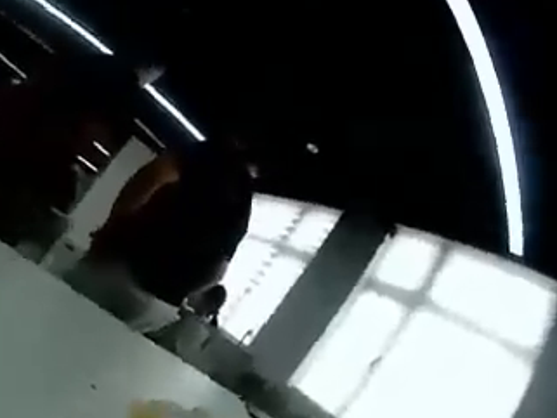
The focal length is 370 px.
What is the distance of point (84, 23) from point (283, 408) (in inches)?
166.95

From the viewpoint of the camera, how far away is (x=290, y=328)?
3.25 m

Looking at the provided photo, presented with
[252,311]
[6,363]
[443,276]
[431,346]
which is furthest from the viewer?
[252,311]

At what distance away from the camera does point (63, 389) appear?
30.7 cm

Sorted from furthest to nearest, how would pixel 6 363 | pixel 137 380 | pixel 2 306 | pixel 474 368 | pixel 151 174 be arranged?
1. pixel 474 368
2. pixel 151 174
3. pixel 137 380
4. pixel 2 306
5. pixel 6 363

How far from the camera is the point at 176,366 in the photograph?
885mm

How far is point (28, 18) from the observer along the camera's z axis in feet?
9.96

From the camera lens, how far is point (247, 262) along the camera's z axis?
169.12 inches

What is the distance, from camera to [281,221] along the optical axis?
4.49 metres

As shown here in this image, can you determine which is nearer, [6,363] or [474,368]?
[6,363]

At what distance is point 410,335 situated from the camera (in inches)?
103.26

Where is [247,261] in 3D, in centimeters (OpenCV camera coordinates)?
(-37.2, 61.8, 431.7)

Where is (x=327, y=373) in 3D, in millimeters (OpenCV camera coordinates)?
(445, 1294, 2767)

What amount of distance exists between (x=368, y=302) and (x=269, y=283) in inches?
46.81

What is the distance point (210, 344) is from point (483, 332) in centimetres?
196.4

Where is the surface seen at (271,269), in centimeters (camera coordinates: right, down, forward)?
(-7.6, 65.9, 398.1)

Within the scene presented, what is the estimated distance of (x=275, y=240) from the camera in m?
4.31

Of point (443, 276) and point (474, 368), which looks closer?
point (474, 368)

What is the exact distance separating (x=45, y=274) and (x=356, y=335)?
103.01 inches

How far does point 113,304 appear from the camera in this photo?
1.06 m

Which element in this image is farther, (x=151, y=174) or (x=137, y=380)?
(x=151, y=174)

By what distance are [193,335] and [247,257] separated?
253.6 centimetres

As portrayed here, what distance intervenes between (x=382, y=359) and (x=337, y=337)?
1.621ft
